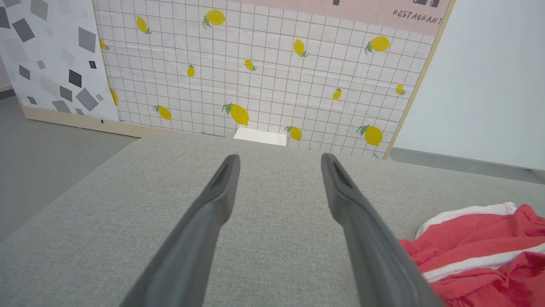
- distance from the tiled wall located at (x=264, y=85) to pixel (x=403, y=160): 891 mm
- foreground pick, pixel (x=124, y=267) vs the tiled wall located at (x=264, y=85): pixel (x=124, y=267)
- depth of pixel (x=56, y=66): 896 mm
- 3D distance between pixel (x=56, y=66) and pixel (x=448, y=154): 1993 mm
